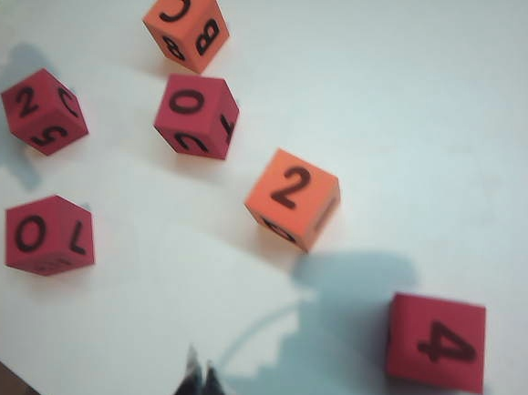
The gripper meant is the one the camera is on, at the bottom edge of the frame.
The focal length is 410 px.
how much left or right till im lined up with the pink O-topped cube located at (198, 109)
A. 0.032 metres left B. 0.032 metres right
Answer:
A
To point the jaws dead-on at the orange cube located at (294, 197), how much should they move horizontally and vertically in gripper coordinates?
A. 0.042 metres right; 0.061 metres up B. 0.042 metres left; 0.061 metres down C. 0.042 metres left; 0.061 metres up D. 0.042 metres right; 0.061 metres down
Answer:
D
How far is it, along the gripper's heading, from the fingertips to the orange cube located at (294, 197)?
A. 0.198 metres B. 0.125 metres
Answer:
A
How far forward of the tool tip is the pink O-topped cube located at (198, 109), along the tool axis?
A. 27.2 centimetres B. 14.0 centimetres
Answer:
A
